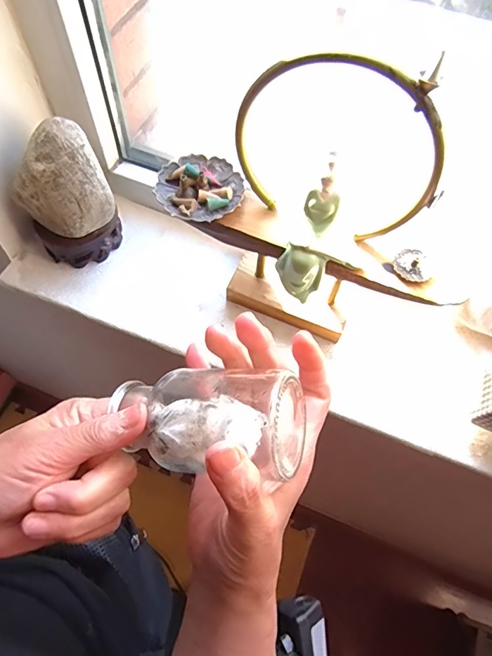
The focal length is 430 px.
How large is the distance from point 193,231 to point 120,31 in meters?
0.232

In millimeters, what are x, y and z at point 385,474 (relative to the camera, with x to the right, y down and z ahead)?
(452, 474, 1398)

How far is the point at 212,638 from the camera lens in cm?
25.2

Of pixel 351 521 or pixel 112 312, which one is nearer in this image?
pixel 112 312

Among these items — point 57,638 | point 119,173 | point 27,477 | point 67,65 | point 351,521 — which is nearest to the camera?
point 27,477

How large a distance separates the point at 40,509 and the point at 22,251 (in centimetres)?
36.4

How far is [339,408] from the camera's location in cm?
45.4

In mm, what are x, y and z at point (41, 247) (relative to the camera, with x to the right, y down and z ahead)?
(-242, -95, 510)

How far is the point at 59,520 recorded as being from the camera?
22.2cm

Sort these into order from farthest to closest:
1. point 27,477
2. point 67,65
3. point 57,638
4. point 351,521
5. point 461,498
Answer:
point 351,521, point 461,498, point 67,65, point 57,638, point 27,477

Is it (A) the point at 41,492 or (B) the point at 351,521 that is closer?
(A) the point at 41,492

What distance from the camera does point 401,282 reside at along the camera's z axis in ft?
1.223

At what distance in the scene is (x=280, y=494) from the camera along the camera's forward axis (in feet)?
0.781

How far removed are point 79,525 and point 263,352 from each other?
13.7cm

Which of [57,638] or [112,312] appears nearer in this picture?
[57,638]

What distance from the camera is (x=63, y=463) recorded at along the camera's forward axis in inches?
8.87

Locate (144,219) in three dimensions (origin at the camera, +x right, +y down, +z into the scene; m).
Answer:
(-0.126, -0.135, 0.535)

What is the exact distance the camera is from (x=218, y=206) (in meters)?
0.391

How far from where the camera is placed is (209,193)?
391 millimetres

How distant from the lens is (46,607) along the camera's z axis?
0.347 m

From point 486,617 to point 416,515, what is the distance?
11.59 inches

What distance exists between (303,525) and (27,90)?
1183mm

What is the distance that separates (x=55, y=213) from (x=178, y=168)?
130 millimetres
